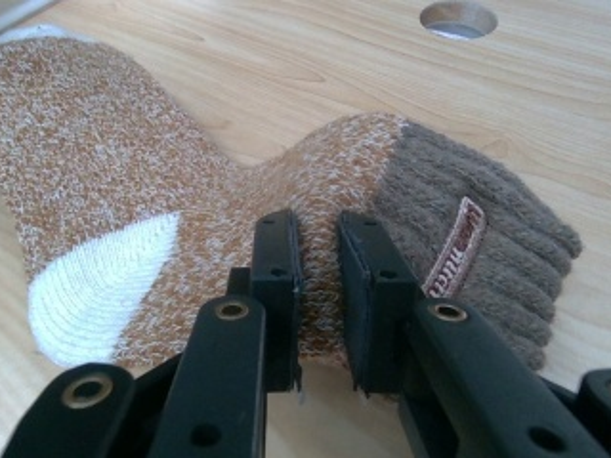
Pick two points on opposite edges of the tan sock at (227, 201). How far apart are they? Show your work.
True size ~ 19.7 cm
Endpoints: (6, 201), (540, 203)
Apparent size = sqrt((540 - 6)**2 + (203 - 201)**2) = 534 px
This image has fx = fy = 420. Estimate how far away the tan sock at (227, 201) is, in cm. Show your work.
Distance = focal length * true size / apparent size = 420 * 19.7 / 534 = 15.5 cm
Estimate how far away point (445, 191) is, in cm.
12.2
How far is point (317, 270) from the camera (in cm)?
9.9
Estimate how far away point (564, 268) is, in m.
0.125
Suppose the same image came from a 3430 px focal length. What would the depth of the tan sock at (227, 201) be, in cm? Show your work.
Distance = focal length * true size / apparent size = 3430 * 19.7 / 534 = 126.5 cm
